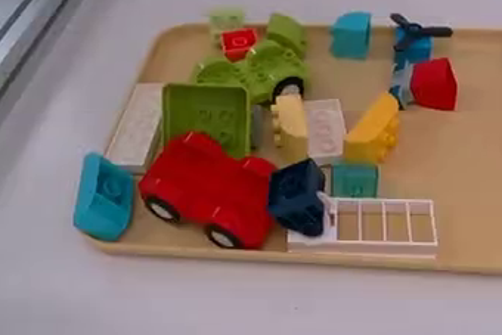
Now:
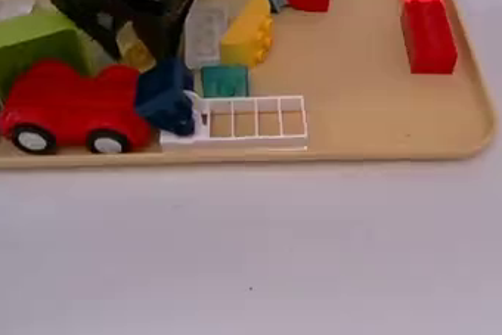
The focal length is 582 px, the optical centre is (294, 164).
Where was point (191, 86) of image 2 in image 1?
[322, 186]
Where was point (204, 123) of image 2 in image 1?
[332, 223]
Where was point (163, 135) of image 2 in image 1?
[291, 234]
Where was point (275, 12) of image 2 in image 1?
[401, 109]
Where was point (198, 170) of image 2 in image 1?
[322, 271]
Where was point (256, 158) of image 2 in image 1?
[382, 264]
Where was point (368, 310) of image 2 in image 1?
out of view
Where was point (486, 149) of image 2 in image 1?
out of view
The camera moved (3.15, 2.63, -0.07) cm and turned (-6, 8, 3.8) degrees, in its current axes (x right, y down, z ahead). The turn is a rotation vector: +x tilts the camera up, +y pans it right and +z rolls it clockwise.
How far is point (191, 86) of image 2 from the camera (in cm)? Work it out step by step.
Same point in image 1: (322, 186)
Lens distortion: small
Without the rotation = (322, 186) rotated by (6, -8, -3.8) degrees = (240, 126)
Disparity in x = 240 - 191 = 49 px
Pixels from centre = 240 - 294 = -54 px
Depth = (focal length · move right - pixels from centre · move ahead) / disparity = (582 · 3.15 - (-54) · (-0.07)) / 49 = (1833.3 - 3.78) / 49 = 1829.52 / 49 = 37.3 cm
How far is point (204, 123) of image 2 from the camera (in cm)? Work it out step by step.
Same point in image 1: (332, 223)
Lens distortion: small
Without the rotation = (332, 223) rotated by (6, -8, -3.8) degrees = (252, 162)
Disparity in x = 252 - 204 = 48 px
Pixels from centre = 252 - 294 = -42 px
Depth = (focal length · move right - pixels from centre · move ahead) / disparity = (582 · 3.15 - (-42) · (-0.07)) / 48 = (1833.3 - 2.94) / 48 = 1830.36 / 48 = 38.1 cm
